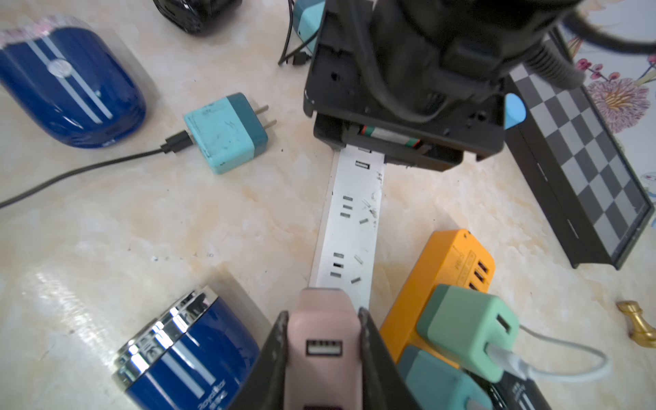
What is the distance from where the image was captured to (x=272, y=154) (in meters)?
0.194

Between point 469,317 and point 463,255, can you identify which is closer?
point 469,317

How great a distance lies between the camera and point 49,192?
0.462 ft

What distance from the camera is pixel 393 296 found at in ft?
0.665

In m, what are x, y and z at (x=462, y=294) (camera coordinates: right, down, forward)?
(0.097, 0.062, 0.156)

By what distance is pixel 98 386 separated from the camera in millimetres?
129

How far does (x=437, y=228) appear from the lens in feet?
0.775

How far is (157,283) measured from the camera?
149 mm

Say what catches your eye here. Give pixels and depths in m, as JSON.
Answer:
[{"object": "blue shaver", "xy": [67, 85], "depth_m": 0.129}, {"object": "counter", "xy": [141, 231], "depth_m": 0.152}, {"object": "teal charger", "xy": [226, 133], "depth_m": 0.159}, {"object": "white power strip", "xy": [350, 219], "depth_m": 0.172}, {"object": "pink charger", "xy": [323, 341], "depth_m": 0.077}]

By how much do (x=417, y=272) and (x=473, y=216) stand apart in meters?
0.107

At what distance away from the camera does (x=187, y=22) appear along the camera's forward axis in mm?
181

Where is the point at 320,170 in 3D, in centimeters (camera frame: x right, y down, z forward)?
(0.0, -2.2, 20.6)

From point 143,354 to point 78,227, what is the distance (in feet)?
0.288

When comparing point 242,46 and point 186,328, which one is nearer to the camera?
point 186,328

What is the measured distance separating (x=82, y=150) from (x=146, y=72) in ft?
0.227

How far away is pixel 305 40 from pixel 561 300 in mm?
404

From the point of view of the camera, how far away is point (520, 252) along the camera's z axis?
0.270 metres

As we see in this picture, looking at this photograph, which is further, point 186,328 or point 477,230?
point 477,230
